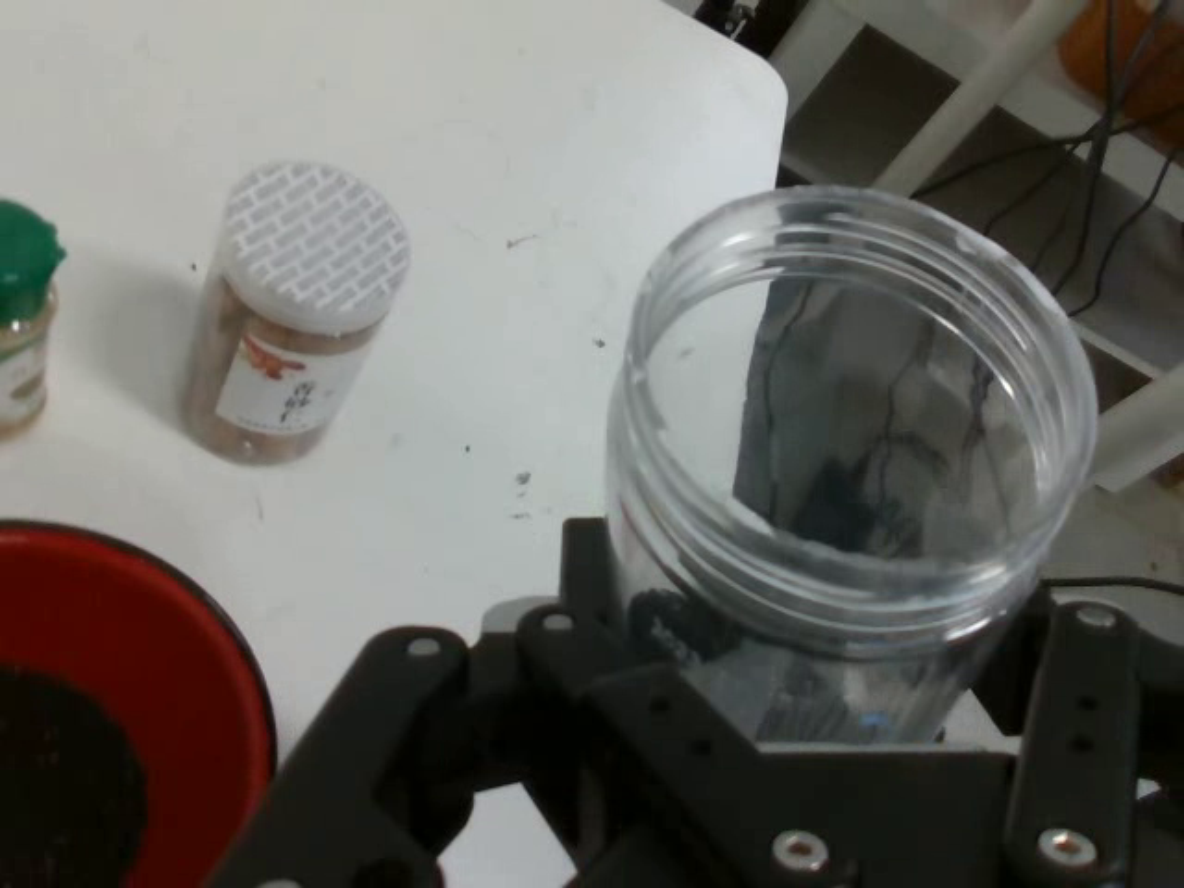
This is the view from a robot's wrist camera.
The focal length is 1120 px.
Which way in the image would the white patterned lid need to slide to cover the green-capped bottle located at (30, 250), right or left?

left

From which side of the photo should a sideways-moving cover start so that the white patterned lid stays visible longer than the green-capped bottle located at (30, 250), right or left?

left

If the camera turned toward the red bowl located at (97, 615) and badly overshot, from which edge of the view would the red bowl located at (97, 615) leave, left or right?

right

